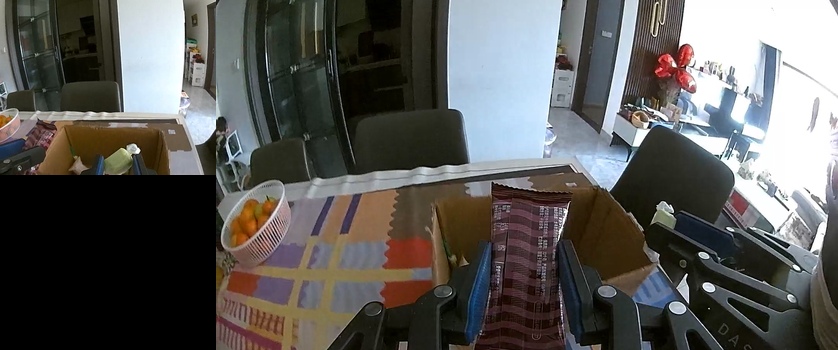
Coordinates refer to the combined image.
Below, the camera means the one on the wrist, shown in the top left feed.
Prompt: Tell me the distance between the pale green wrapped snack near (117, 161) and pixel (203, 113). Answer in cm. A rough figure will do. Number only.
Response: 235

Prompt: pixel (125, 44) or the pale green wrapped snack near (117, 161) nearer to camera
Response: pale green wrapped snack near (117, 161)

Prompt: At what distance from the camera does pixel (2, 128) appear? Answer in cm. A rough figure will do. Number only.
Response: 51

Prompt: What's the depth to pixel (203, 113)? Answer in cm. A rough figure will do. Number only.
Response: 187

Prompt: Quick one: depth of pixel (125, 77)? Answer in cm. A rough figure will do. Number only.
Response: 137

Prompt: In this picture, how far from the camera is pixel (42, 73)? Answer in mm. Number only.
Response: 1757

